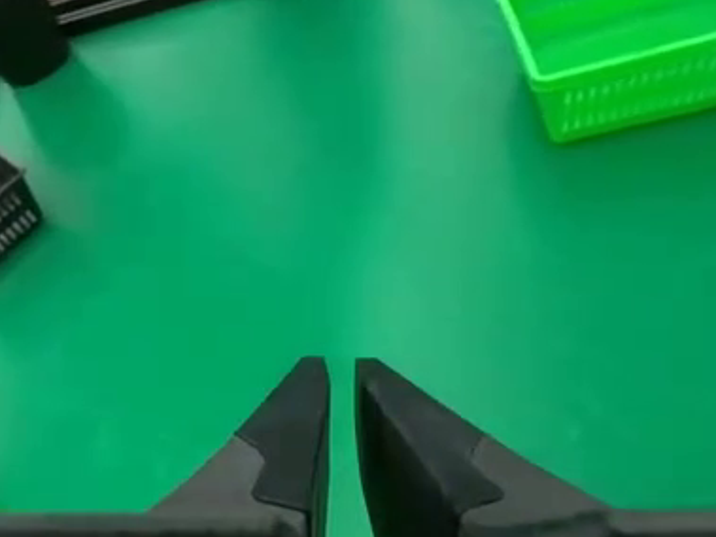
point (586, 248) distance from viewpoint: 37.5 centimetres
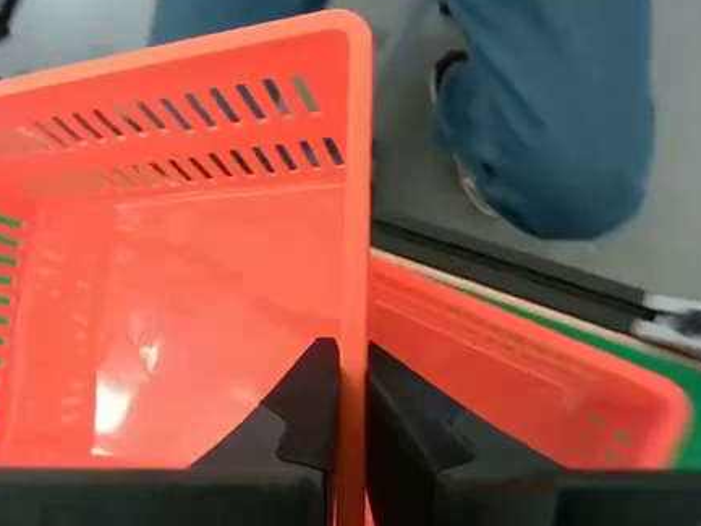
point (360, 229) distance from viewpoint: 9.9 centimetres
